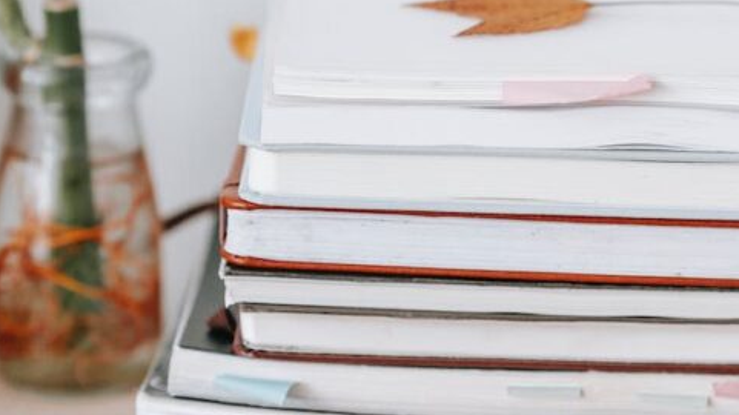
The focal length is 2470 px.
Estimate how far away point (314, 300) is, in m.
0.611
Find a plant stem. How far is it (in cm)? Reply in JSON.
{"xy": [72, 154], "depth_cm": 67.3}
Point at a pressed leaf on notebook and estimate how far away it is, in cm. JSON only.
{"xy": [569, 6], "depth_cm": 64.4}
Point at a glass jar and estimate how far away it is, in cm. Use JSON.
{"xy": [72, 223], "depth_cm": 67.2}
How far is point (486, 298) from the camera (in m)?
0.611
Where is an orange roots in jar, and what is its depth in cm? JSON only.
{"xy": [48, 285], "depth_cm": 67.6}
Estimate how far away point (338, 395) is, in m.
0.617
